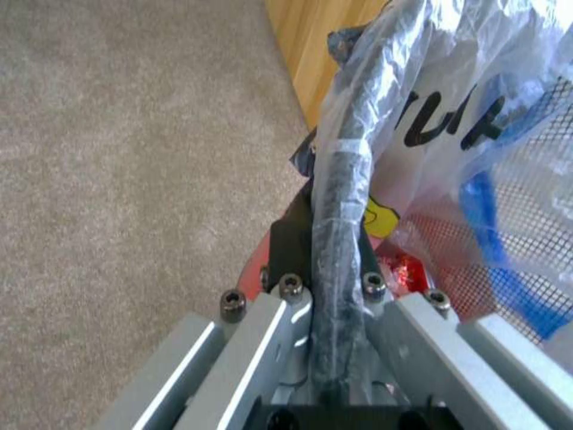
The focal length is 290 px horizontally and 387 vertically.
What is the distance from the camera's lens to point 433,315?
0.077 m

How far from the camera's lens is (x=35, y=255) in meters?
0.414

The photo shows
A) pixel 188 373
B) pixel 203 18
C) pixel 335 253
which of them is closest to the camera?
pixel 188 373

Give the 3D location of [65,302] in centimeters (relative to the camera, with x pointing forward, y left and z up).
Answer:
(40.6, 30.8, -9.4)

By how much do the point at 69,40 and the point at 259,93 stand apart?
1.238 ft

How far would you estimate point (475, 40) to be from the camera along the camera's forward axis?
5.12 inches

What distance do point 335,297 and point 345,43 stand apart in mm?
88

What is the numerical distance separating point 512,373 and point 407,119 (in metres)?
0.106

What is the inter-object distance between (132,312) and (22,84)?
1.191ft

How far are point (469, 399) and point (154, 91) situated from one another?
2.097 feet

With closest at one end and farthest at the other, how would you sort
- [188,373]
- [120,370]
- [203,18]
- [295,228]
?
[188,373], [295,228], [120,370], [203,18]

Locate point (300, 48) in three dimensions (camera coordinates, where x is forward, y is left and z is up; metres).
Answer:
(0.662, -0.034, 0.279)

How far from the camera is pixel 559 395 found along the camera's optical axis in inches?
2.38

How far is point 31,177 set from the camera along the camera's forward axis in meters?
0.451

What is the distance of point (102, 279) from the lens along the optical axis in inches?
16.99

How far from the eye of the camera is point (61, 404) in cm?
36.5

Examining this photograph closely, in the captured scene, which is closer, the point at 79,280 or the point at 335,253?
the point at 335,253

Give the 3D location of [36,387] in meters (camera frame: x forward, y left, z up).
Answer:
(0.364, 0.312, -0.165)

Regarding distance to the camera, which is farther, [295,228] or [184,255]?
[184,255]

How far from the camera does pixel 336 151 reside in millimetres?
103

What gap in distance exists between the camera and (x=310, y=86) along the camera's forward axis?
0.646m

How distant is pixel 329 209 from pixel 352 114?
28 mm

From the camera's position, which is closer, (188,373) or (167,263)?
(188,373)
